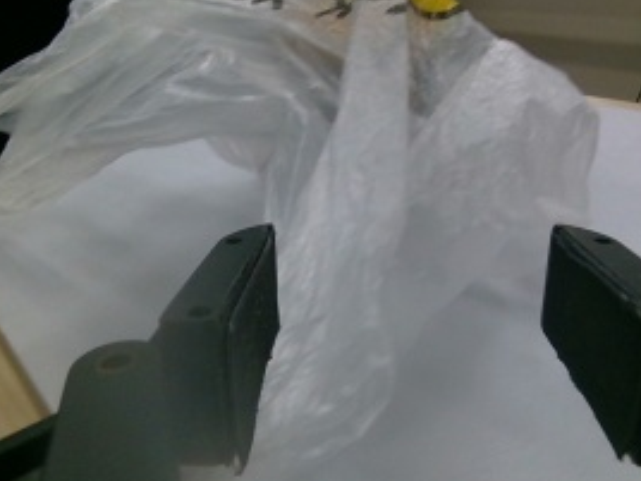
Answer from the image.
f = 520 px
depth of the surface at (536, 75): 22.7 centimetres.
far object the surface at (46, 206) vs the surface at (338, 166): The surface at (46, 206).
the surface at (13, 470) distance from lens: 6.6 centimetres.
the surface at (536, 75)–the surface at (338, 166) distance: 11.2 centimetres.
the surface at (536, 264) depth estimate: 29.3 centimetres.
